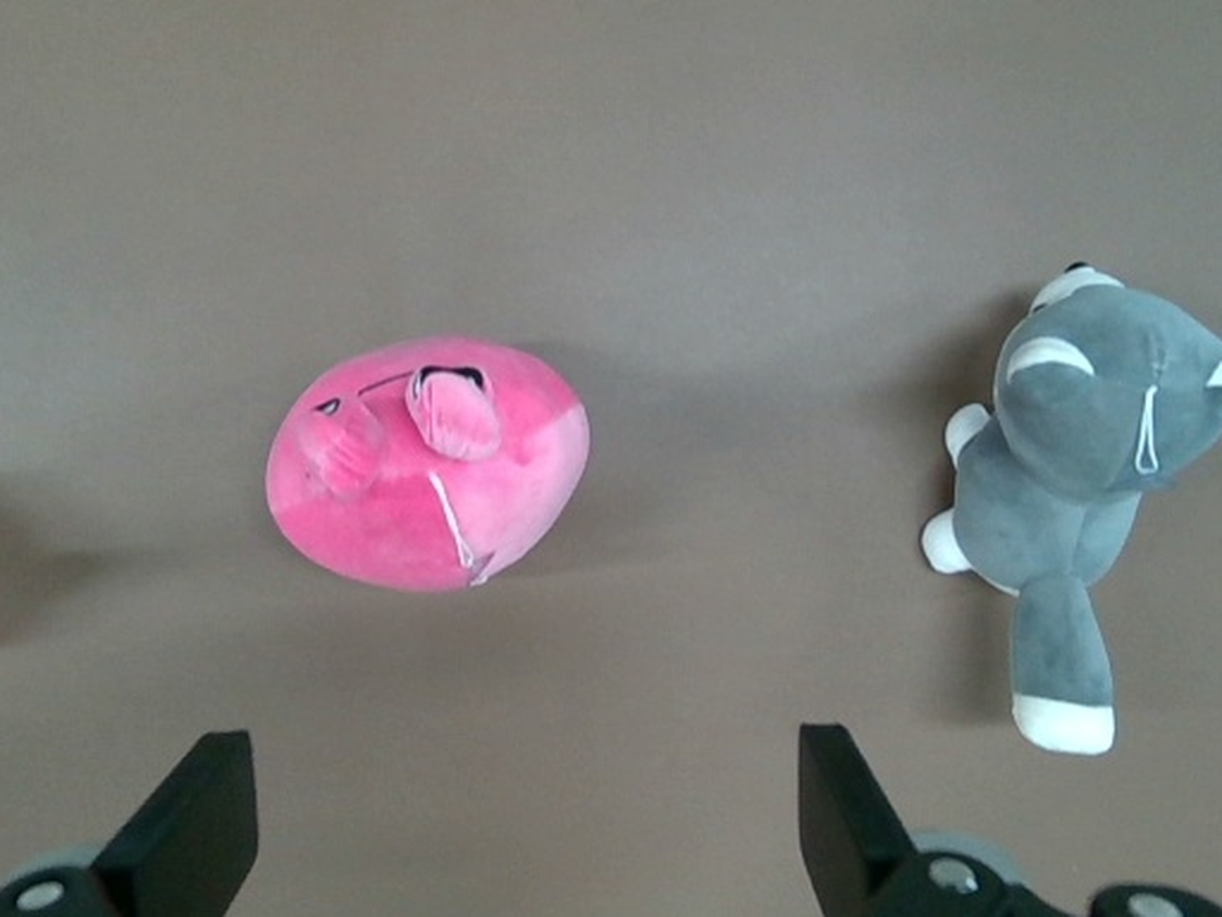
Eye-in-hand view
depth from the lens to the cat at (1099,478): 49.0 centimeters
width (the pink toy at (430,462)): 17.8 centimeters
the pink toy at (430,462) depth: 46.8 centimeters
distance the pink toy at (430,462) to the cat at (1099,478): 35.3 centimeters
